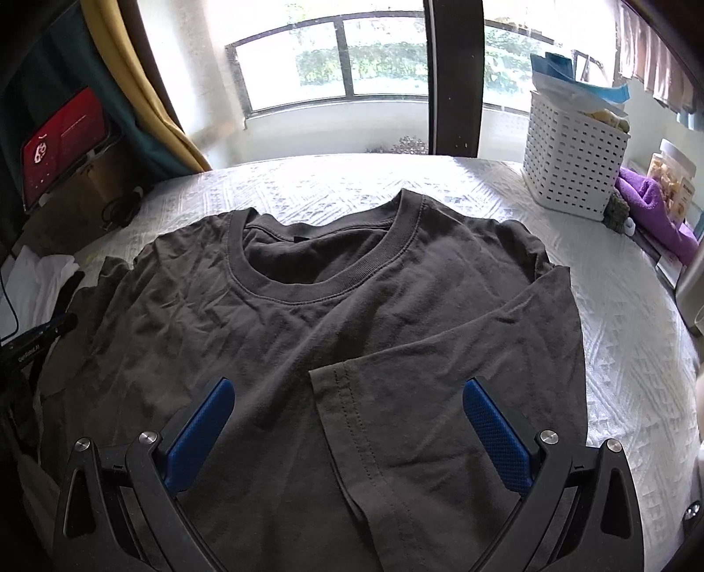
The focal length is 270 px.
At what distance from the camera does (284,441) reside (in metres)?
0.127

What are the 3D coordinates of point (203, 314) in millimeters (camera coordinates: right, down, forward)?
(-113, 9, 187)

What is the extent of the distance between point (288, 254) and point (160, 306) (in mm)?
125

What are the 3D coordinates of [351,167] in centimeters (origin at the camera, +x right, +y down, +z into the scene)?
(0.2, -16.5, 30.2)

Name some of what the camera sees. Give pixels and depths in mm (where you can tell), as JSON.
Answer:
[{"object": "white basket", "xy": [572, 162]}, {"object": "dark grey T-shirt", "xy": [307, 308], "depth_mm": 178}, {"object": "white bedspread", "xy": [624, 352]}]

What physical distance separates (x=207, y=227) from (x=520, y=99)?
6.205 feet

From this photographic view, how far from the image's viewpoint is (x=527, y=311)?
0.464 ft

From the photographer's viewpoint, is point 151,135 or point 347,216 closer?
point 347,216

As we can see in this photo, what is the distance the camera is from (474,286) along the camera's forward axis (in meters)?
0.171

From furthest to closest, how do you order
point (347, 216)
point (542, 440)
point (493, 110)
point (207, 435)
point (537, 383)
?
point (493, 110)
point (347, 216)
point (537, 383)
point (207, 435)
point (542, 440)

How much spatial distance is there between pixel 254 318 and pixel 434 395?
12.4 centimetres

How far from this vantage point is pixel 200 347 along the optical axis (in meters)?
0.169

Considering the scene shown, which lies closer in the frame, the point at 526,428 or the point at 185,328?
the point at 526,428

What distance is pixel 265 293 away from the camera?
0.191 meters

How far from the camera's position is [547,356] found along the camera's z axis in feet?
0.402

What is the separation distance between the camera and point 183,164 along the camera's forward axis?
35.5 cm

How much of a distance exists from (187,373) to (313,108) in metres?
1.747

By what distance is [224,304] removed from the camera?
19.0 cm
